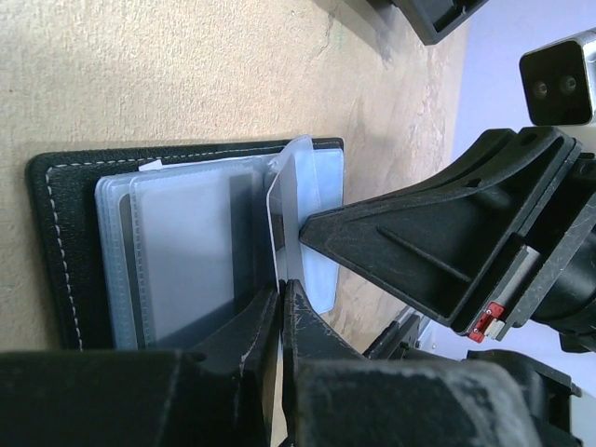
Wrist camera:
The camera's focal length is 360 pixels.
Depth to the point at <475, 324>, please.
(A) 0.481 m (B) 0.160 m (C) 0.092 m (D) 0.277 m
(B) 0.160 m
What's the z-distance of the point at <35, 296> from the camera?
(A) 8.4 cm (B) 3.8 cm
(A) 8.4 cm
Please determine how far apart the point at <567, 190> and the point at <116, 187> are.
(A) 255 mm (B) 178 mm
(B) 178 mm
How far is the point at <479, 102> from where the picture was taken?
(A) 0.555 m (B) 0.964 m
(A) 0.555 m
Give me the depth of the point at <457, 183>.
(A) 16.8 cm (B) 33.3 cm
(A) 16.8 cm
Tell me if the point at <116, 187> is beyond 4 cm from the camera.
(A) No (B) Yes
(B) Yes
